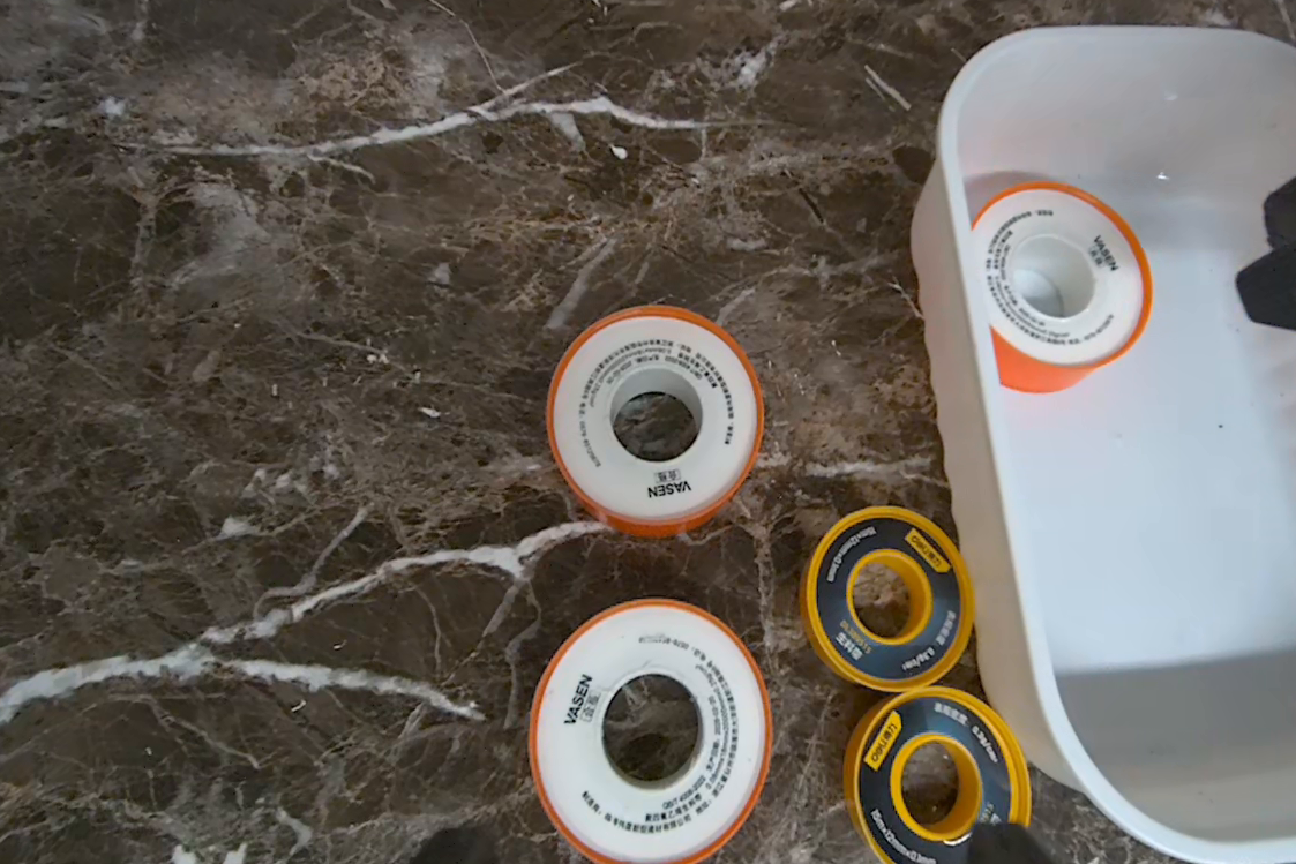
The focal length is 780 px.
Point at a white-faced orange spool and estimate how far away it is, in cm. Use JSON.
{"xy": [1062, 253], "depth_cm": 29.5}
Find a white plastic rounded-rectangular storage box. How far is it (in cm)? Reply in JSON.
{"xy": [1270, 632], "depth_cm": 28.2}
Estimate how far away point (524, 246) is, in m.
0.294
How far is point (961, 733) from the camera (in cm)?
24.5
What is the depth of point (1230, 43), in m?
0.274
